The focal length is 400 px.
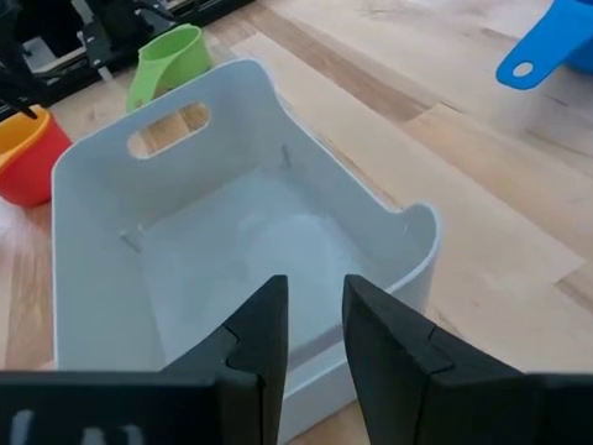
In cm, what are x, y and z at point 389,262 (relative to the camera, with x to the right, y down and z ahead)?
(4.5, 2.0, 19.6)

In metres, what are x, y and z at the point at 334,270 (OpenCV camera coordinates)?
(0.021, 0.027, 0.227)

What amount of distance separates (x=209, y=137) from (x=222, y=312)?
0.12 m

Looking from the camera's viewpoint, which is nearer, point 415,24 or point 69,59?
point 415,24

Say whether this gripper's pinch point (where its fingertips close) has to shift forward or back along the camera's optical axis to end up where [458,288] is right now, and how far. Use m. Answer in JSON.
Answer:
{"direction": "forward", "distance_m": 0.094}

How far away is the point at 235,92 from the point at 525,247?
0.19 metres

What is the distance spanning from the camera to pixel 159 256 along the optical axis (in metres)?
0.27

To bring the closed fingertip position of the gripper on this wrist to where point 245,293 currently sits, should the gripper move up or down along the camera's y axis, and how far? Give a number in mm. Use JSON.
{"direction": "down", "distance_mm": 22}

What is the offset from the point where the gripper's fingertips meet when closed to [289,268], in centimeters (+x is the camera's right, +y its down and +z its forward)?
(-1.1, 0.8, 12.7)

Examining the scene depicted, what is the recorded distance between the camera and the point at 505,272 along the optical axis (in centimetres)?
20.2

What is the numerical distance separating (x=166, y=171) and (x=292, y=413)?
189 millimetres

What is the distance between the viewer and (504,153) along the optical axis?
0.25m

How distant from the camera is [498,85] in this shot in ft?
0.97

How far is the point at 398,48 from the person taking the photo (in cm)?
37.0

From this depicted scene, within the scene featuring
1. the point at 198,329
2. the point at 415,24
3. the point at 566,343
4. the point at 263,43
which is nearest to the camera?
the point at 566,343

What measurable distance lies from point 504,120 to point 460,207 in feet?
0.27

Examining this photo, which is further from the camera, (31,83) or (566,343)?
(31,83)

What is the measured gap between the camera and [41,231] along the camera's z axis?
1.103 feet

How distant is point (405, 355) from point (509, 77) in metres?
0.24

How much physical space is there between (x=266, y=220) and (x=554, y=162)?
17.7 centimetres

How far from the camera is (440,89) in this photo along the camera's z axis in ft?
1.03

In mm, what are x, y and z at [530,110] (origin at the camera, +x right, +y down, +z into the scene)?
(157, -75, 272)

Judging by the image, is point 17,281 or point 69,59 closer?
point 17,281

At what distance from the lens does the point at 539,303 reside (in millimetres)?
188

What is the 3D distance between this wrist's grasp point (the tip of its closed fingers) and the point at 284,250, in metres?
0.14

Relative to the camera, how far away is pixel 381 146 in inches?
11.37

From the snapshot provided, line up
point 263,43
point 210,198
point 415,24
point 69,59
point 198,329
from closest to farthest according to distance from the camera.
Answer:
point 198,329, point 210,198, point 415,24, point 263,43, point 69,59
